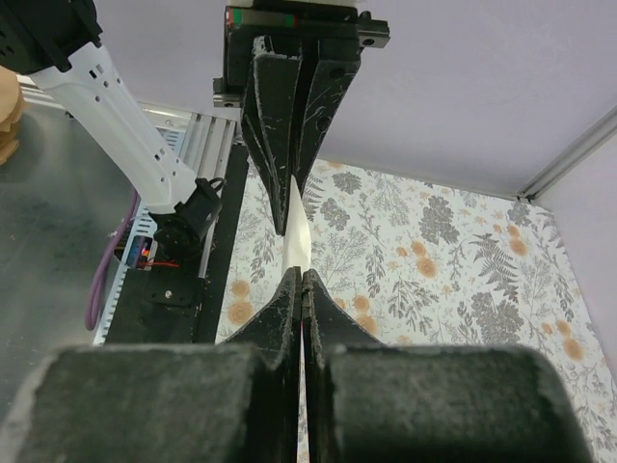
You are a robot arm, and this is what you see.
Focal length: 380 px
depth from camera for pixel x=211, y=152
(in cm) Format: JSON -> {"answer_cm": 73.1}
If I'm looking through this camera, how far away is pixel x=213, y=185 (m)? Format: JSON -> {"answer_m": 0.693}
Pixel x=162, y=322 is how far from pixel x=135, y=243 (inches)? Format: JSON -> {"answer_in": 5.6}
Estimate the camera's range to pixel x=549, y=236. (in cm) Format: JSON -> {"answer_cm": 83.1}
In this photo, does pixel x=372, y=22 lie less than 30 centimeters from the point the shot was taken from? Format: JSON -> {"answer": true}
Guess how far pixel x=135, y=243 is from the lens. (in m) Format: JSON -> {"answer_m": 0.598}
